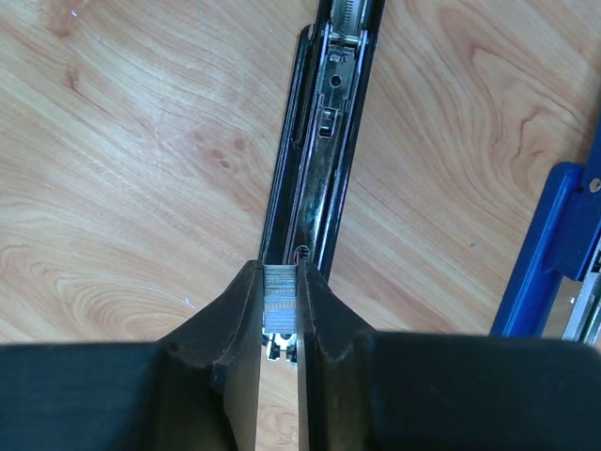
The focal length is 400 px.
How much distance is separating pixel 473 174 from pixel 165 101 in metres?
0.145

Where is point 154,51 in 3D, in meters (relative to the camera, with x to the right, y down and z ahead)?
(-0.063, -0.075, 0.169)

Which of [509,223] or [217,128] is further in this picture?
[509,223]

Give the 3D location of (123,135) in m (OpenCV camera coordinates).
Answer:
(-0.081, -0.041, 0.179)

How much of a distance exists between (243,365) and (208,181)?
0.124 meters

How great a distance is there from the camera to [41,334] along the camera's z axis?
0.206 meters

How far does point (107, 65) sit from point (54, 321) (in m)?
0.133

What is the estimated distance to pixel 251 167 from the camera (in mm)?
186

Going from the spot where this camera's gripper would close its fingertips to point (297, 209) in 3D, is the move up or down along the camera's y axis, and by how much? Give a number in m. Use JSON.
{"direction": "up", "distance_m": 0.024}

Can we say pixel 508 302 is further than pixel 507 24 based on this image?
Yes

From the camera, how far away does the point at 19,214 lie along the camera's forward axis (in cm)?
18.7

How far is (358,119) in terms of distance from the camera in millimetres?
157

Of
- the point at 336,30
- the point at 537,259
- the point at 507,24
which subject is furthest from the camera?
the point at 537,259

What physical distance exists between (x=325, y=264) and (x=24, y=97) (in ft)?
0.501

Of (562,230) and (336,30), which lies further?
(562,230)

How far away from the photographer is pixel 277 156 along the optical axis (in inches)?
7.28

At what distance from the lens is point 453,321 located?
8.49 inches

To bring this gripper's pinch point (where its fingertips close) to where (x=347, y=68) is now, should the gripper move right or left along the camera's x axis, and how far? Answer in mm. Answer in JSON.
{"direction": "right", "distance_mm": 32}

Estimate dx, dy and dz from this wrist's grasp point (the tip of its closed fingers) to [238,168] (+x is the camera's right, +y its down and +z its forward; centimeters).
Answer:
(-1.4, -4.4, 3.7)

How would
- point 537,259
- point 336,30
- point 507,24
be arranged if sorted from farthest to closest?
point 537,259
point 507,24
point 336,30

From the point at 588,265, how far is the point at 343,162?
11.3 centimetres

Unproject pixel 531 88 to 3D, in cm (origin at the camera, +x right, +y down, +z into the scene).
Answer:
(10.2, -6.0, 18.2)

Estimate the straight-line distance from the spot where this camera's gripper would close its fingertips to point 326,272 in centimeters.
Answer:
3.9

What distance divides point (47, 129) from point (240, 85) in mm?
91

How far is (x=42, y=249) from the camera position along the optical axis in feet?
0.631

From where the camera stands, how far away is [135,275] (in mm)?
199

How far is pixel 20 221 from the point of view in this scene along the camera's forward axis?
0.615ft
